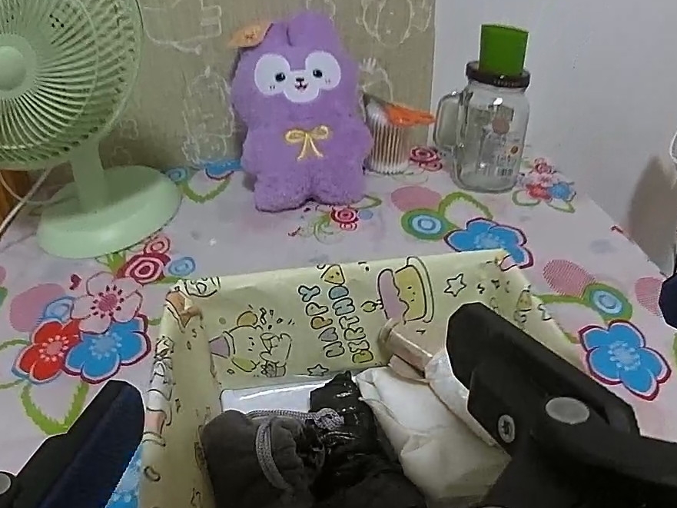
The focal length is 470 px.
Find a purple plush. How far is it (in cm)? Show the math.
Pixel: (295, 86)
Opposite edges: (242, 121), (358, 102)
Apparent size = √((358 - 242)² + (121 - 102)²) = 118 px
Actual size ≈ 12.3 cm
Distance from the camera = focal length × actual size / apparent size = 470 × 12.3 / 118 = 49.0 cm
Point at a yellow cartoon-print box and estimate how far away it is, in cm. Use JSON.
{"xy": [236, 332], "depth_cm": 26.2}
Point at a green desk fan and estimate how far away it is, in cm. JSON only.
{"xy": [26, 34], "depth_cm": 26.3}
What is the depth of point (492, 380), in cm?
8.0
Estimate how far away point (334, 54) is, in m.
0.484
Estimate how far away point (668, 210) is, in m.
0.800
